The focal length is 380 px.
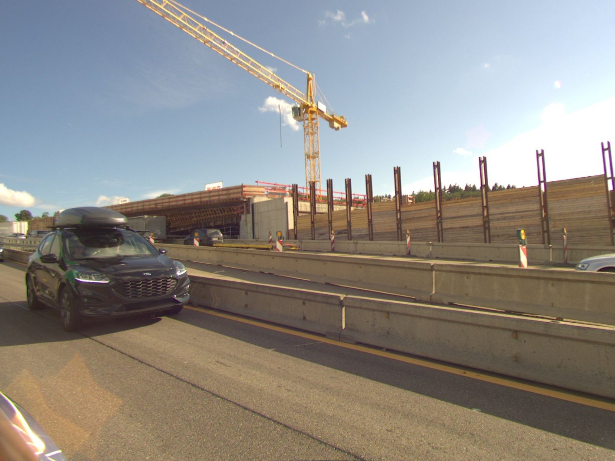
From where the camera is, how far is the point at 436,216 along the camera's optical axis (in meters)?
25.4

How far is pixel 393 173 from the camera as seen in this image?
90.8 feet

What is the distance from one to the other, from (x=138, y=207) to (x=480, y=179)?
47.4 meters

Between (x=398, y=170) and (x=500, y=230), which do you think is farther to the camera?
(x=398, y=170)

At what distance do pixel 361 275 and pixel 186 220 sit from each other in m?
45.0

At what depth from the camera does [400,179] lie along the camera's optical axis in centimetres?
2759

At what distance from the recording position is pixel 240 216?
40991 mm

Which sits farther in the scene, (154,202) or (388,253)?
(154,202)

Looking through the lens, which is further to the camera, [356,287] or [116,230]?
[356,287]

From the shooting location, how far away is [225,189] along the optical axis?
136 feet

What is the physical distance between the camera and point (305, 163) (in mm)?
72406

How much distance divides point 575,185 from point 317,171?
178 ft

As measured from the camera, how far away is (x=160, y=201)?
51.1m

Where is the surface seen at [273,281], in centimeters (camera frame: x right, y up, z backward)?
(-105, -155, -1195)

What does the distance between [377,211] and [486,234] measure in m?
8.09

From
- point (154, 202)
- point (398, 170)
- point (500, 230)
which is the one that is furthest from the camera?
point (154, 202)

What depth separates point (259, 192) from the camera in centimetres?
4058

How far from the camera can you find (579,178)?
782 inches

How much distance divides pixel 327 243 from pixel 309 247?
2123mm

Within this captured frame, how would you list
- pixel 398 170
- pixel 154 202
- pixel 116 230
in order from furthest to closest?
pixel 154 202 → pixel 398 170 → pixel 116 230

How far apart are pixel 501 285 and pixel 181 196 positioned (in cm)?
4525

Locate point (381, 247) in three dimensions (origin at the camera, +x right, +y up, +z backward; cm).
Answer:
(451, -104, -2320)

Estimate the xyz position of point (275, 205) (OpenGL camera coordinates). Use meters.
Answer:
(-3.11, 2.34, -37.51)
